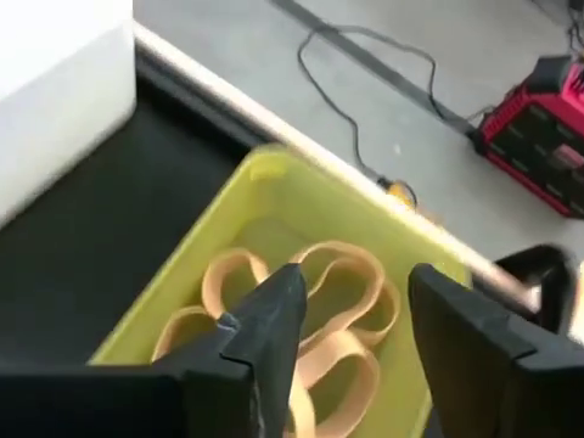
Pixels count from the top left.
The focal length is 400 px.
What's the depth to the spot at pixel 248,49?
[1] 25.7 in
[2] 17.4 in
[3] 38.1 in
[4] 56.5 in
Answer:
[4] 56.5 in
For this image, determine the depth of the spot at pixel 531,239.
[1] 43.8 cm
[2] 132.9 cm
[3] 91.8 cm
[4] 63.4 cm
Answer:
[2] 132.9 cm
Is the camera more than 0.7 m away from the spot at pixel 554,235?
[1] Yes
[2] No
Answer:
[1] Yes
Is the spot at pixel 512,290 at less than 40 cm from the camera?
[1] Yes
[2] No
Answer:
[1] Yes
